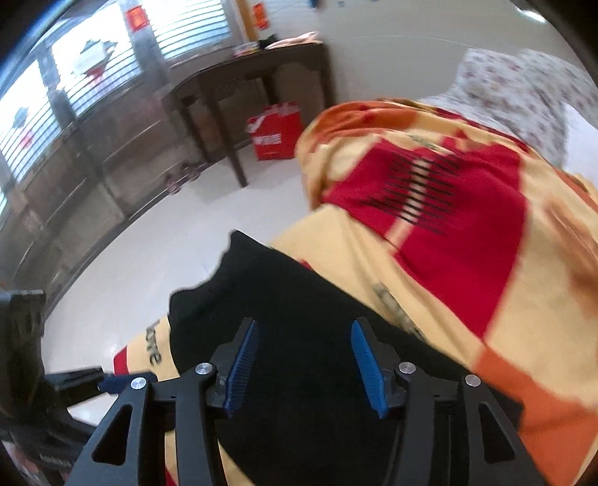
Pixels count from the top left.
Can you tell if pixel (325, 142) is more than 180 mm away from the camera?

Yep.

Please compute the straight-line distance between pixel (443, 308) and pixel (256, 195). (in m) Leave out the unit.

1.260

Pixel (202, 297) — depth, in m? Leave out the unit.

0.192

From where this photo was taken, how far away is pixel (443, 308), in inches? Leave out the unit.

6.2

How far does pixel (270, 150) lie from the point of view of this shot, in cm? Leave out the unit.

144.7

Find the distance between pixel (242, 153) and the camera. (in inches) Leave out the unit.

68.6

